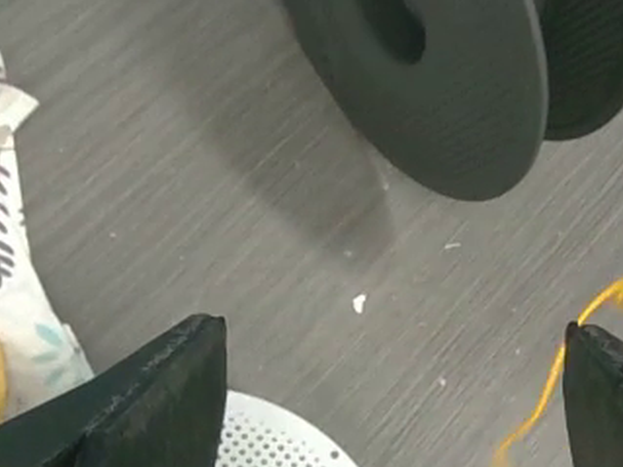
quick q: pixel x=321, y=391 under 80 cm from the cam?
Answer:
Yes
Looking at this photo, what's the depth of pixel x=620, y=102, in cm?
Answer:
37.2 cm
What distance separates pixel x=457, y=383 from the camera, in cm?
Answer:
46.2 cm
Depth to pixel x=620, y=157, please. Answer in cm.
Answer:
51.7 cm
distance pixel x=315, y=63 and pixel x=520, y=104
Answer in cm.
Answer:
17.3 cm
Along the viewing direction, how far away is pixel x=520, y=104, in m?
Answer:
0.329 m
